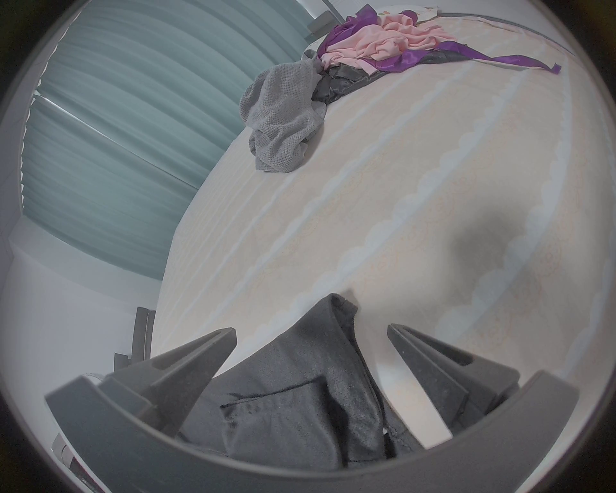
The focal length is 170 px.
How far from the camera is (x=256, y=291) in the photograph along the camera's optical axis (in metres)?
0.184

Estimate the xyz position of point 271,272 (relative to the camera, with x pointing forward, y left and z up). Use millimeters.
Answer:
(178, 40, -28)

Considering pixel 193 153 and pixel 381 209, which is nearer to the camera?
pixel 381 209

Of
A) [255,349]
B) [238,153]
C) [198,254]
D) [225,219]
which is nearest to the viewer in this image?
[255,349]

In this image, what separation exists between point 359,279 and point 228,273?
0.204 metres

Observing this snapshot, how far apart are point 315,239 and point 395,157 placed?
0.107 m

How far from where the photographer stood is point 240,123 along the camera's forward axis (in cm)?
109.3

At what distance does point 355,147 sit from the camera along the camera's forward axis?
0.549ft

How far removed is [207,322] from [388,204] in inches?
12.13

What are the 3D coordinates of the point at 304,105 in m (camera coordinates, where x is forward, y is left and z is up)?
(0.219, 0.005, 0.229)

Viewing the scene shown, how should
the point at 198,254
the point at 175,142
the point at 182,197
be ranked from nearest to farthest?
1. the point at 198,254
2. the point at 175,142
3. the point at 182,197

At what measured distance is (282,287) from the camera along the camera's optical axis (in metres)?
0.160

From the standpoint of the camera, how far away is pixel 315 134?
0.234m

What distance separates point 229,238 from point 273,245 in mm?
141

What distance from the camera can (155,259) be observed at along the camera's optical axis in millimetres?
1743

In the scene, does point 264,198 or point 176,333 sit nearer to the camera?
point 264,198

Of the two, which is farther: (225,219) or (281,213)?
(225,219)

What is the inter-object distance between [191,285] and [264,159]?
0.355 m

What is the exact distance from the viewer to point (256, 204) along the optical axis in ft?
0.854

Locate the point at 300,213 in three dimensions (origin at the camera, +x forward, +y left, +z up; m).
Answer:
(0.183, 0.008, 0.037)

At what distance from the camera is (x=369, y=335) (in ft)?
0.319

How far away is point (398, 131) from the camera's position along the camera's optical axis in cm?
13.7

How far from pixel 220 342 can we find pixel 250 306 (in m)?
0.114
